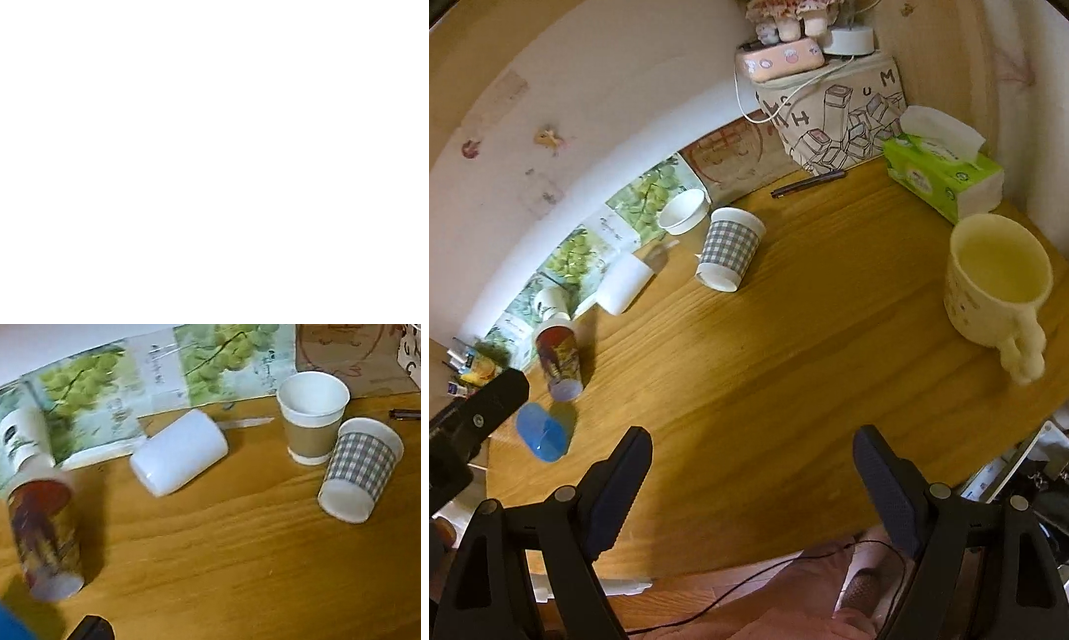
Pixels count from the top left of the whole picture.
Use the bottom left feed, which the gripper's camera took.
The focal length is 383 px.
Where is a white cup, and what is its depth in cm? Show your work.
Pixel: (180, 460)
Opposite edges: (162, 429), (195, 478)
Span in the image = sqrt((195 - 162)^2 + (478 - 429)^2) = 59 px
Physical span: about 6.3 cm
Distance from the camera = focal length * physical span / span in the image = 383 * 6.3 / 59 = 40.9 cm
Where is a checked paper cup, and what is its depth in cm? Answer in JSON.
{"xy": [360, 471], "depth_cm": 34.2}
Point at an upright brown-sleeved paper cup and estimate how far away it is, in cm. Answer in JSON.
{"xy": [311, 418], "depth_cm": 36.0}
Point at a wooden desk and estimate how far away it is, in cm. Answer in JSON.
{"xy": [267, 592], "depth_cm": 33.9}
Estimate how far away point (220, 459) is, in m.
0.416
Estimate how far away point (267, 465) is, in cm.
42.6
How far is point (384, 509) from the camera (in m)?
0.385
